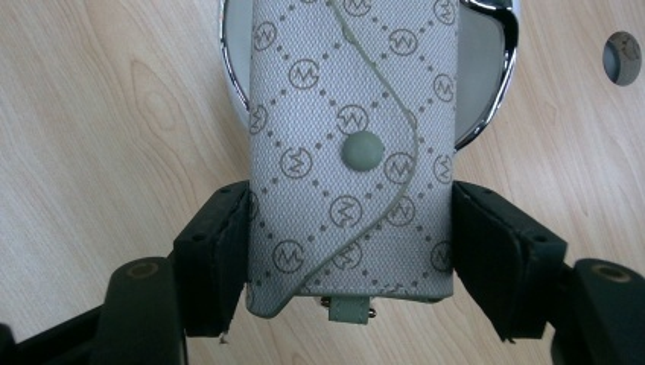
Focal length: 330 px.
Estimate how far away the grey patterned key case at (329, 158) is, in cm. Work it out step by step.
Physical size ~ 5.1 cm
Edges: (252, 157), (450, 160)
Size in the image = sqrt((450 - 252)**2 + (160 - 157)**2) = 198 px
Depth = focal length * physical size / size in the image = 330 * 5.1 / 198 = 8.5 cm
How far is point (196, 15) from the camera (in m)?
0.20
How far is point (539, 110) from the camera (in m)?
0.28
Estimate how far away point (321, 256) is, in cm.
8.3
